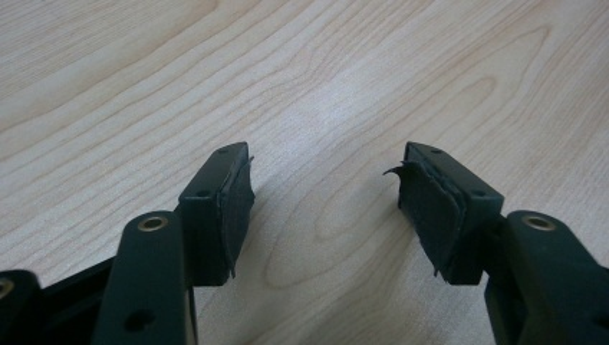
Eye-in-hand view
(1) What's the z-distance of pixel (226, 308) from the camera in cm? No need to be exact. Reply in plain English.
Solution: Around 9 centimetres.
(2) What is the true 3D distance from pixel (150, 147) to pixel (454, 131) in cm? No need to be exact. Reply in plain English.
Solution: About 12 centimetres, straight-line.
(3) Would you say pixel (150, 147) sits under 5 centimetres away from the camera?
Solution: no
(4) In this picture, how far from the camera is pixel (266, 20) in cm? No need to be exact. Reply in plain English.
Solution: About 15 centimetres.
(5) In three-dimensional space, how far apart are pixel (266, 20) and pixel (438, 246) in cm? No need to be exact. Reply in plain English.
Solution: Around 13 centimetres.
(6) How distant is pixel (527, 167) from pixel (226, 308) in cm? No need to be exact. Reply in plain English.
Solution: Estimated: 12 centimetres.
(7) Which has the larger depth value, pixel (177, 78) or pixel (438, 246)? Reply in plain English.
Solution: Pixel (177, 78) is the farther one.
